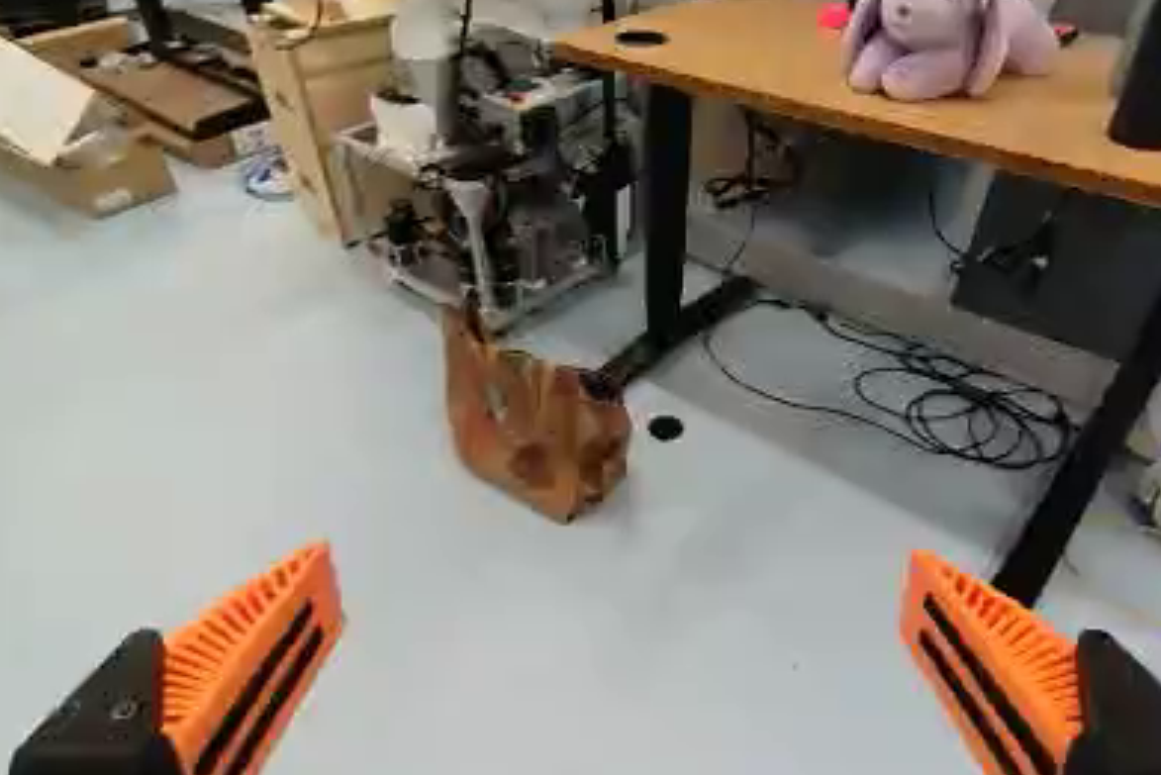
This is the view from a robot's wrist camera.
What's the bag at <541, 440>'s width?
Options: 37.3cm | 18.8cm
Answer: 37.3cm
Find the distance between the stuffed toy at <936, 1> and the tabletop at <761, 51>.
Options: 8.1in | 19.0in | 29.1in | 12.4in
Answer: 12.4in
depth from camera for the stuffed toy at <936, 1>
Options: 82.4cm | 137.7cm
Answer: 82.4cm
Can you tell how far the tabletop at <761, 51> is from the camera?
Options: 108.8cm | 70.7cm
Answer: 108.8cm
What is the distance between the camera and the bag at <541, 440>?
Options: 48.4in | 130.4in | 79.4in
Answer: 48.4in
